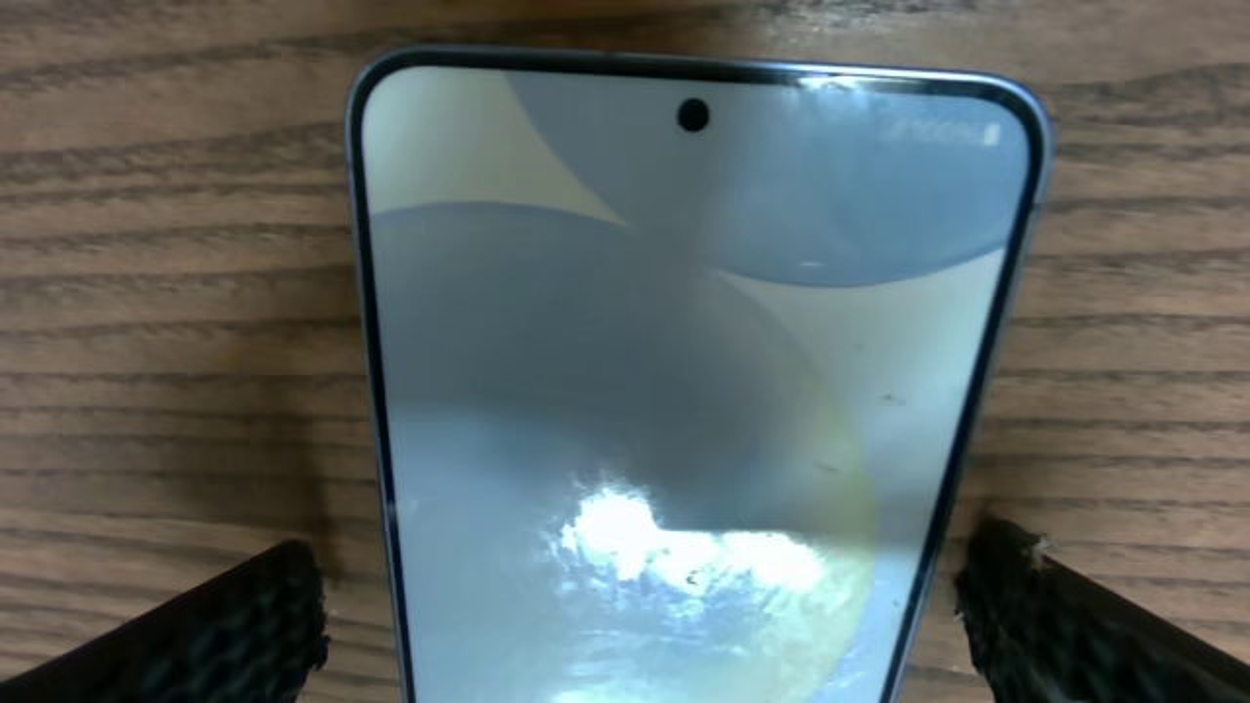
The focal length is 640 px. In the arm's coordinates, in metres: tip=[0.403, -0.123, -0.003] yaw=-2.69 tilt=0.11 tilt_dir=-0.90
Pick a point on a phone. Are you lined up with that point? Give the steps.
Phone: pixel (692, 245)
Where the gripper would land: (619, 577)
Offset right in the picture ≈ 0.008 m
Offset up in the picture ≈ 0.051 m
Picture right, in the arm's axes = (cos(yaw), sin(yaw)) = (cos(-2.69), sin(-2.69)) = (-0.900, -0.436)
Picture up, in the arm's axes = (-sin(yaw), cos(yaw)) = (0.436, -0.900)
Move = offset right × picture right + offset up × picture up = 0.008 × (-0.900, -0.436) + 0.051 × (0.436, -0.900) = (0.015, -0.049) m
New position = tip + move = (0.403, -0.123) + (0.015, -0.049) = (0.418, -0.172) m
Length of the move = √(0.015² + (-0.049)²) = 0.051 m
Lined up (within 0.02 m)? 0.051 ≥ 0.02, so no
